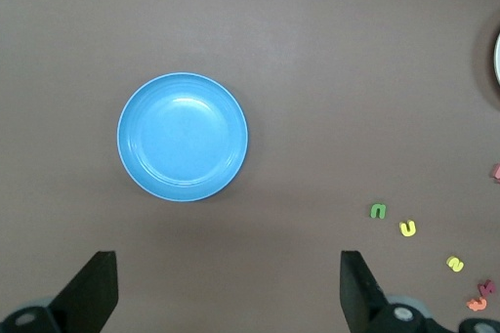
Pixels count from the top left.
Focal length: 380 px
Prompt: Must the jaws be moved left so they line up with the blue plate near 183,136?
Response: yes

Prompt: How far ahead of your fingertips is the blue plate, counting only the way the gripper faces in centimeters?
Response: 43.3

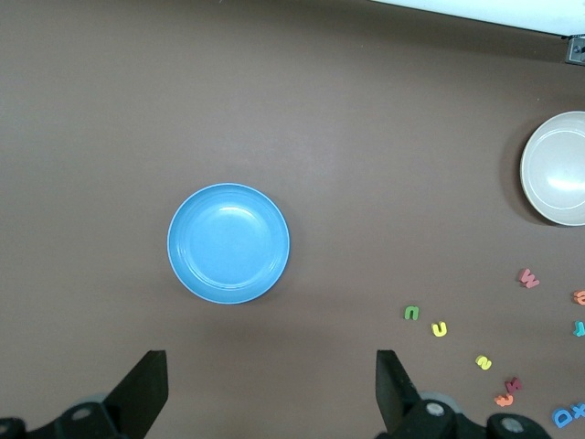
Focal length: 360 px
Prompt: Must the jaws be moved left so they line up with the blue plate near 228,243?
Response: yes

Prompt: How far ahead of your fingertips is the blue plate, counting only the way the gripper faces in centimeters?
Response: 43.2

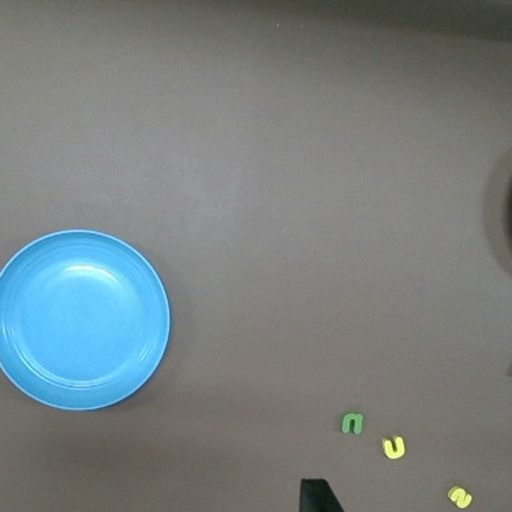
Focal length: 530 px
Prompt: Must the jaws be moved left so they line up with the blue plate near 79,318?
Response: yes

Prompt: How far ahead of your fingertips is the blue plate, counting only the way the gripper faces in centimeters?
Response: 43.3

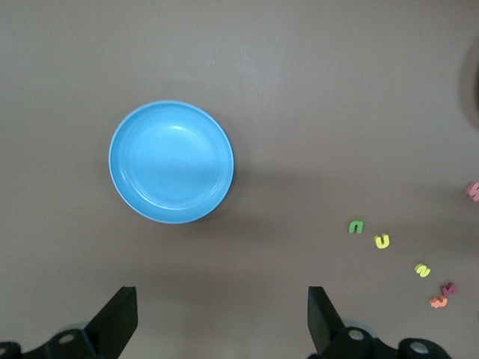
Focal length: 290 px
Prompt: Must the jaws be moved left so they line up with the blue plate near 171,162?
Response: yes

Prompt: How far ahead of your fingertips is the blue plate near 171,162, counting only the way the gripper faces in centimeters?
Response: 32.3

